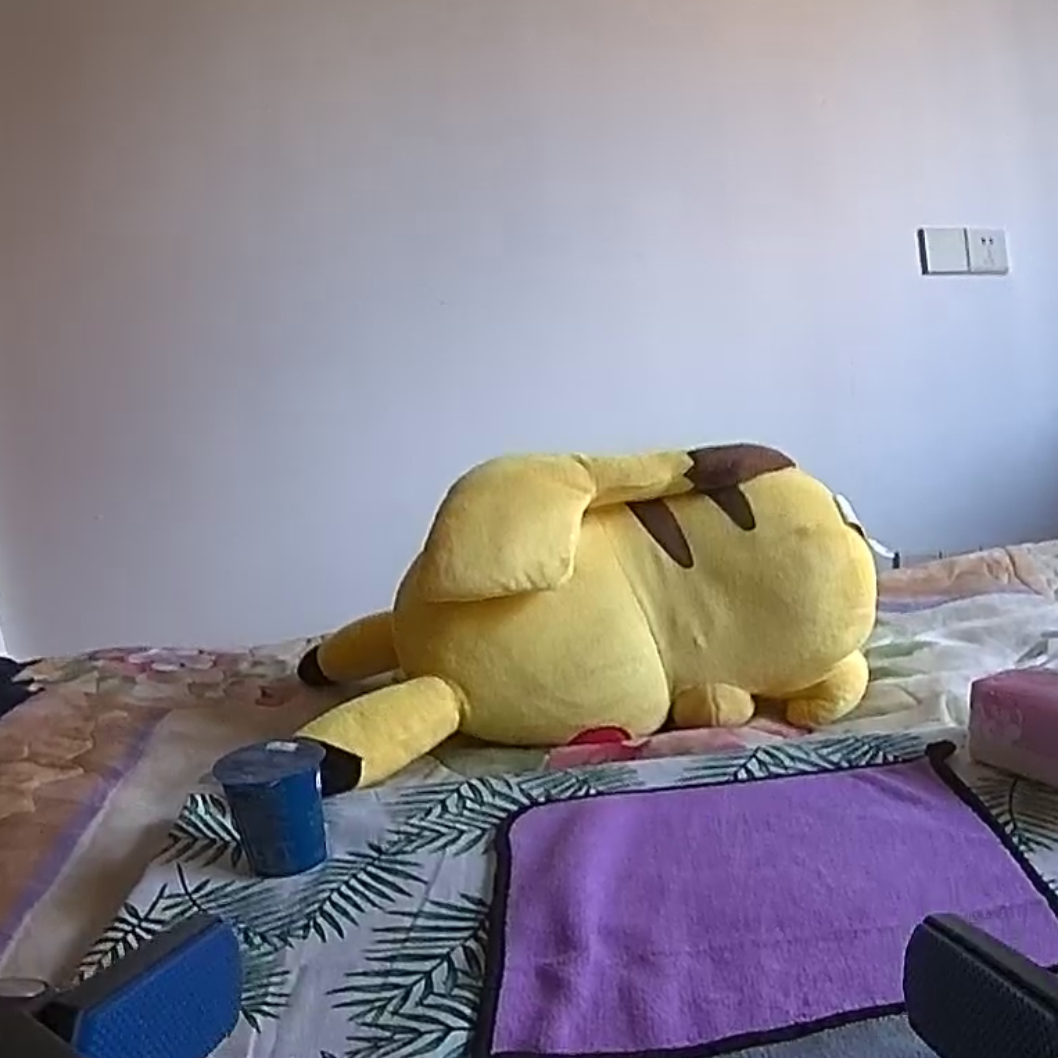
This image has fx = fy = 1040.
Listing the yellow plush toy and the blue cup by position from left to right, someone accidentally reversed the order. Which ended up last, the yellow plush toy or the blue cup? The blue cup
Stitching this image onto the right end of a panorama, would the blue cup sit nearer the stitch line than the far edge? Yes
Suppose I mirror this picture across its vertical axis. Would the purple towel at (749, 904) then appear on the right or left? Left
